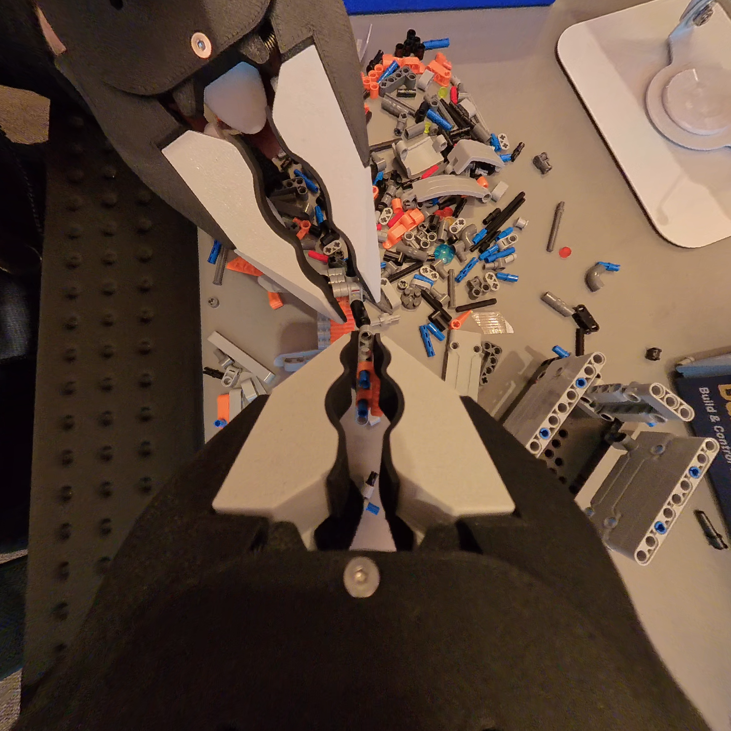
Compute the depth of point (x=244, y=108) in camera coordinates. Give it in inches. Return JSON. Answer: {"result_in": 5.1}
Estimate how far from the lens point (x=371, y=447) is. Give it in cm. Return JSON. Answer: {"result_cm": 21.5}
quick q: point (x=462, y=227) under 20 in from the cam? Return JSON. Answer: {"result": true}
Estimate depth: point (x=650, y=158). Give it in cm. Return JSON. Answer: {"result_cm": 25.5}
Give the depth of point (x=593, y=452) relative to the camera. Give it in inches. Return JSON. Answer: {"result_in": 7.7}
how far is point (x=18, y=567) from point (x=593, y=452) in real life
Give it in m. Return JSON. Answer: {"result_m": 0.476}
